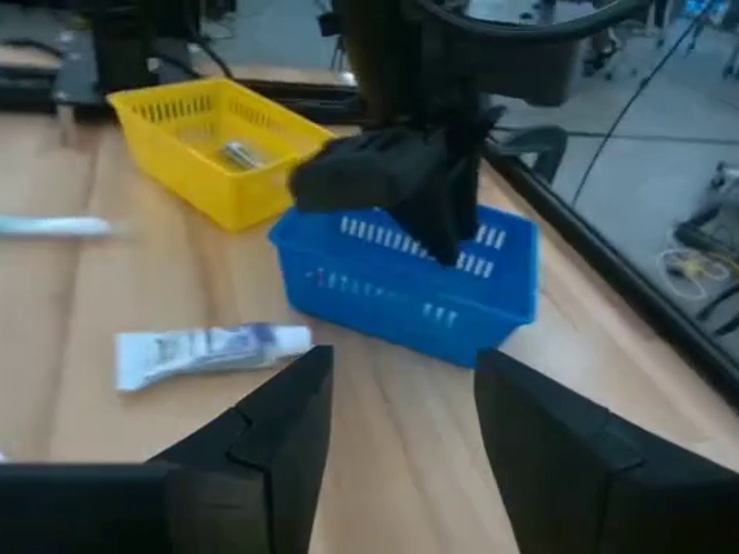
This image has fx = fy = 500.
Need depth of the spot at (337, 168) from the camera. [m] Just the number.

0.20

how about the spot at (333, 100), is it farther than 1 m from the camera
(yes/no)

No.

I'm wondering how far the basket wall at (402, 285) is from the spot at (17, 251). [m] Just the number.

0.24

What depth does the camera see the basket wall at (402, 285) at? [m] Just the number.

0.27

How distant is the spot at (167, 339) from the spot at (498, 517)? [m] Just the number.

0.19

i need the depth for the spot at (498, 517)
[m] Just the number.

0.23

